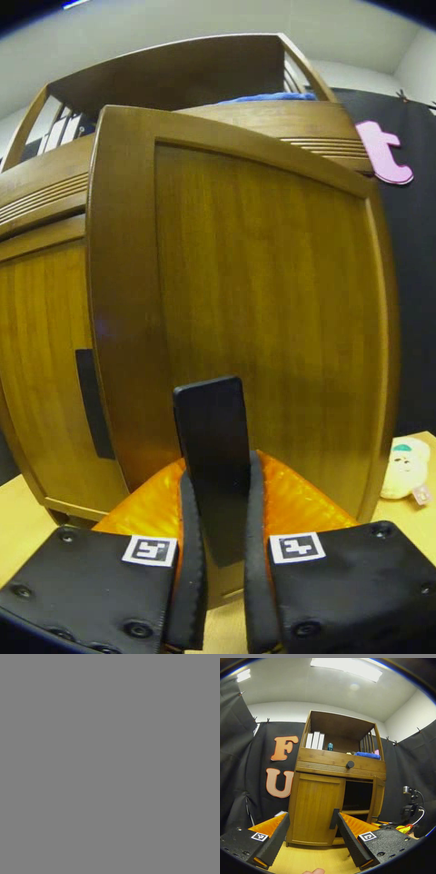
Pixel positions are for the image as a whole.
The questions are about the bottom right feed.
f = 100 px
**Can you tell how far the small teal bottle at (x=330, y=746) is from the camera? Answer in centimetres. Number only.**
85.8

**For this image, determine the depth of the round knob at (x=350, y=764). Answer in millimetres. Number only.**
483

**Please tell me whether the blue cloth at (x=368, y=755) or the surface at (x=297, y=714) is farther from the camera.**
surface at (x=297, y=714)

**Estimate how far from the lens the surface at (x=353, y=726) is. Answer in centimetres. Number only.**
83.9

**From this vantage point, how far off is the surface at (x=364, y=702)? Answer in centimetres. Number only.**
173.0

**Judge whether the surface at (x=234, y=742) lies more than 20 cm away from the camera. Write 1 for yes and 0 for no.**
1

